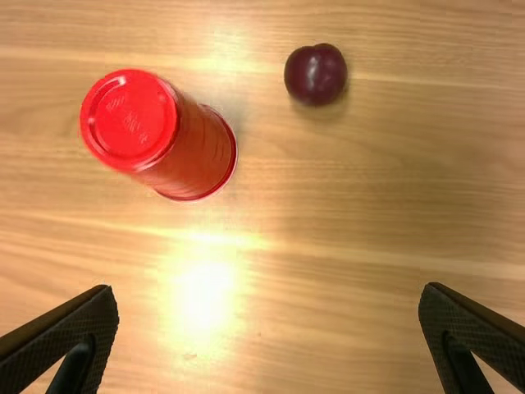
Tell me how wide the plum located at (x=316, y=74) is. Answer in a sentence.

I'd say 0.052 meters.

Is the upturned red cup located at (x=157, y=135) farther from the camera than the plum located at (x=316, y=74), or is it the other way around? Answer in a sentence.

The plum is deeper.

